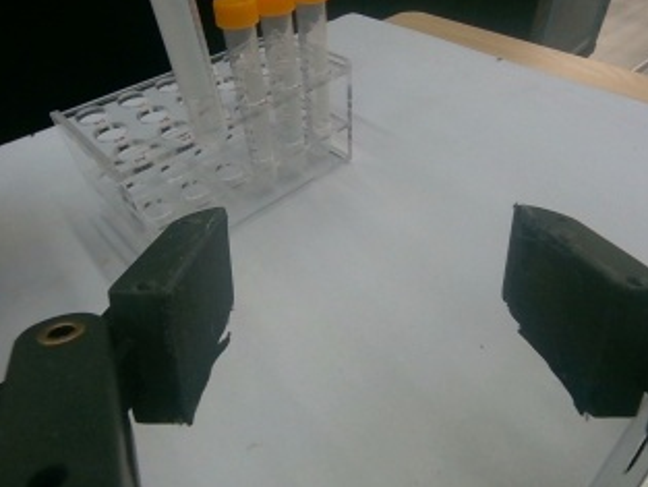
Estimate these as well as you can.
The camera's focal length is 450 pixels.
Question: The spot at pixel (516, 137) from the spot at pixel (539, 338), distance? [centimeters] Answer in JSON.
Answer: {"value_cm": 28.1}

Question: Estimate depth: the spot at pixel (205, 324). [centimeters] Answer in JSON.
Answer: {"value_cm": 8.6}

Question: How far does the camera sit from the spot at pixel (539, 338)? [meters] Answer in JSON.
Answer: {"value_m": 0.089}

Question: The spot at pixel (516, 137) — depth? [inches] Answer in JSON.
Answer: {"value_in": 13.1}

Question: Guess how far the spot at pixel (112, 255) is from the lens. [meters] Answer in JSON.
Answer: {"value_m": 0.271}

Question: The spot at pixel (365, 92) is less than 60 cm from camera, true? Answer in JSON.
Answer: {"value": true}

